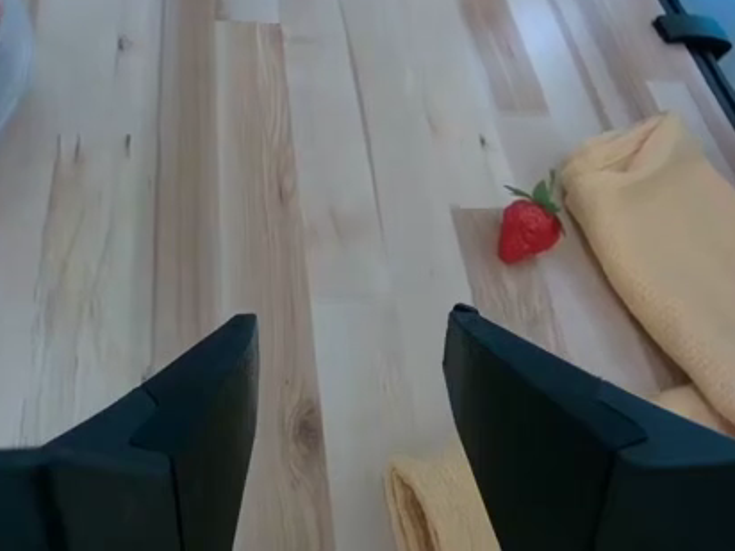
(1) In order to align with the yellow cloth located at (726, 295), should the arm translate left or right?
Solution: right
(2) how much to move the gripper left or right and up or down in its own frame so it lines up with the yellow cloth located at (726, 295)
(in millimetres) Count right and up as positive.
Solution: (223, -80)
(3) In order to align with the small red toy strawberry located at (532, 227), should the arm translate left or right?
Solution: right
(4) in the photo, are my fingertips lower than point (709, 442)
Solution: no
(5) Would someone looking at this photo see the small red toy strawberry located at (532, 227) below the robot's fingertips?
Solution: no
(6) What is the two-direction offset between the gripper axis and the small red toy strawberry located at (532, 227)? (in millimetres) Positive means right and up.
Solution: (115, -44)
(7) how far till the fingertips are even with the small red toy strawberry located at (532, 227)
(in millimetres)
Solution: 191
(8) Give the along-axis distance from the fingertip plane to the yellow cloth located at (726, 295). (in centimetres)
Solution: 18.4
